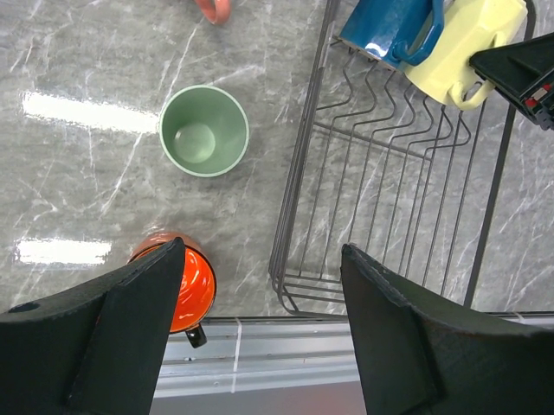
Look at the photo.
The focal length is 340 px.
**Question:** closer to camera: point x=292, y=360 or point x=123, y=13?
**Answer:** Closer: point x=123, y=13

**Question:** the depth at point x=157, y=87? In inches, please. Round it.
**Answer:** Its depth is about 15 in.

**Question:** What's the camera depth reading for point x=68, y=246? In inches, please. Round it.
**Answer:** 14 in or so.

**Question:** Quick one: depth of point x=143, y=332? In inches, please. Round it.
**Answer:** I'd estimate 4 in.

